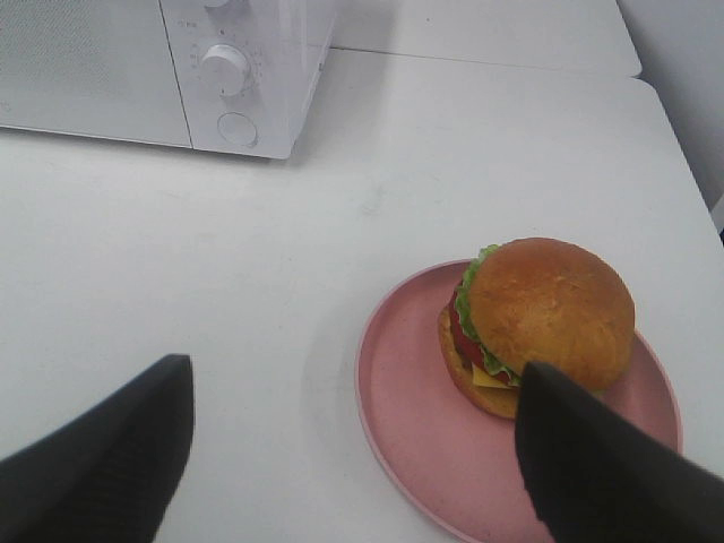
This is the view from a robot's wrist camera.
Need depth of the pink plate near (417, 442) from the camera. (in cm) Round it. It's about 35 cm away.
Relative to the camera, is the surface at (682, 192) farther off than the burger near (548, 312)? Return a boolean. true
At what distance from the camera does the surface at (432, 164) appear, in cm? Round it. Depth: 54 cm.
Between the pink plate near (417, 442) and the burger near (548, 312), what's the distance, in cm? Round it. About 12 cm, straight-line.
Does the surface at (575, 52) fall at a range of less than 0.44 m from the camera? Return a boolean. false
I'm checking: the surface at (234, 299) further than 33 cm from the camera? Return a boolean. true
